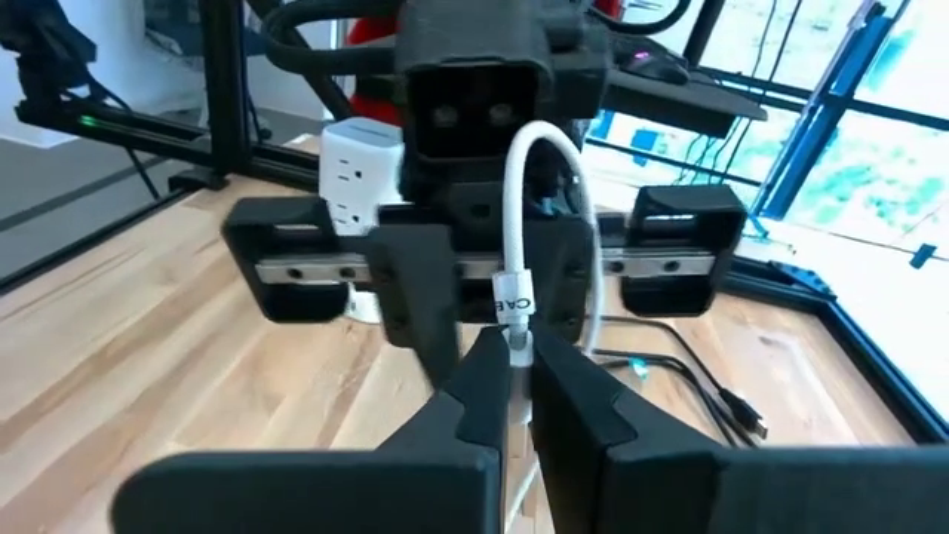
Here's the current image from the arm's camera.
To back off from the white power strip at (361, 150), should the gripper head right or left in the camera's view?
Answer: right
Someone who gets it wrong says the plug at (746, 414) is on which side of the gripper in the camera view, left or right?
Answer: left
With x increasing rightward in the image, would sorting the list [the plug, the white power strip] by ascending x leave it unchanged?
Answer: no
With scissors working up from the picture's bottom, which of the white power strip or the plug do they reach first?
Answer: the plug
